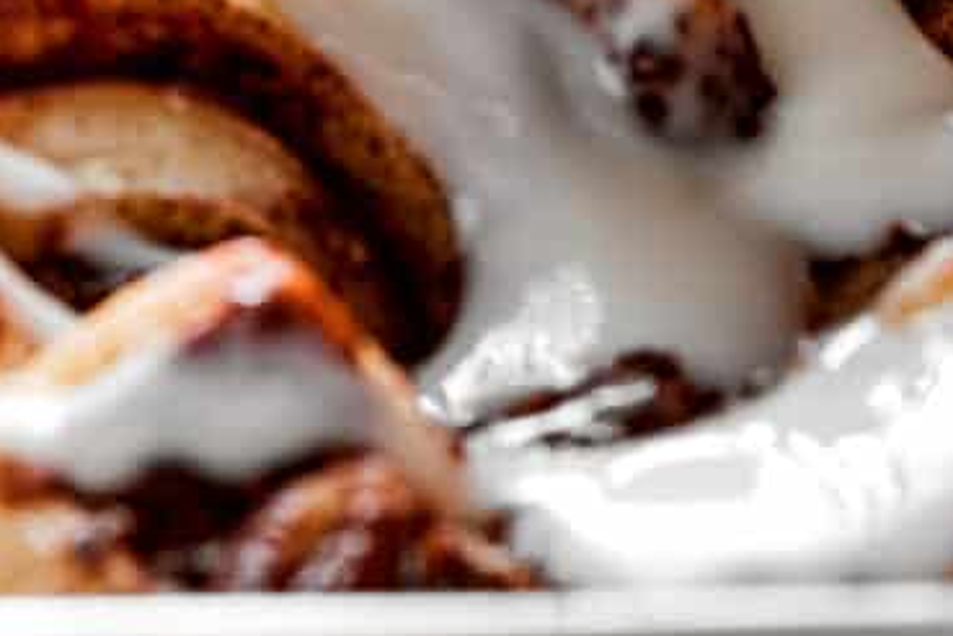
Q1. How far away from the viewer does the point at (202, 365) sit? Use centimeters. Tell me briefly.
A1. Close to 50.0 cm.

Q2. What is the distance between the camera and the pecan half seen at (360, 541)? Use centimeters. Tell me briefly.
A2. 49.3 cm from the camera.

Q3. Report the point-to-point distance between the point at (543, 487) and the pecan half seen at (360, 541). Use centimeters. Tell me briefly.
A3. Around 2.7 cm, point to point.

